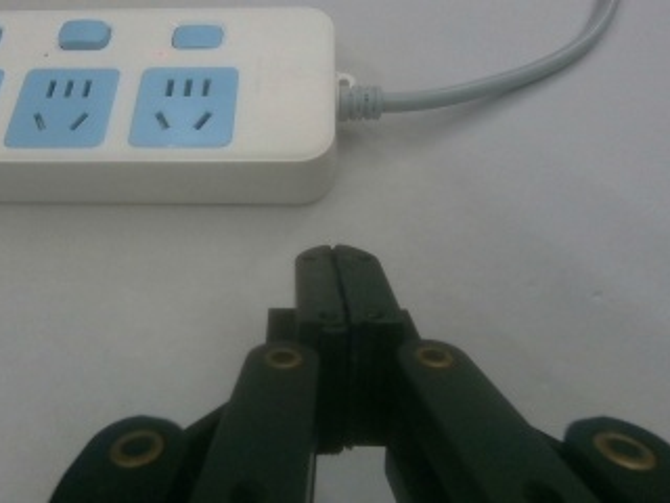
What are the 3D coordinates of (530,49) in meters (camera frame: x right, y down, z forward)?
(0.084, -0.088, 0.205)

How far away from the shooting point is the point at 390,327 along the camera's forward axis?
3.15 inches

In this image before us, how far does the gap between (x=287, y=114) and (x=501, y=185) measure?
3.35 inches

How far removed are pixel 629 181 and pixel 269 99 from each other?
0.451 feet

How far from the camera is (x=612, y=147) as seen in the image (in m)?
0.186

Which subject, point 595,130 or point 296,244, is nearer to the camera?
point 296,244

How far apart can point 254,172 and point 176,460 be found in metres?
0.108

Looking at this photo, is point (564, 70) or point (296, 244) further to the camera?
point (564, 70)

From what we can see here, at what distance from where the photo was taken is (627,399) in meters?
0.150

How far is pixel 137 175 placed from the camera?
14.6 cm

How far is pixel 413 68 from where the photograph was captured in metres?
0.198

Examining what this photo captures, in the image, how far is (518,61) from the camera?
0.202 m

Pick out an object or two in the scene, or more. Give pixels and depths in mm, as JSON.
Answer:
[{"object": "strip", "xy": [101, 103], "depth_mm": 147}]

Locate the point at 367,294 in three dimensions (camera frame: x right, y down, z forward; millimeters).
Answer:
(6, 8, 88)

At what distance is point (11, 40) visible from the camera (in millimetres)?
157

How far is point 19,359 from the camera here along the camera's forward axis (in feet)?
0.464

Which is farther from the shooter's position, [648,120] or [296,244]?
[648,120]

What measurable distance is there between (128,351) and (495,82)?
169 mm
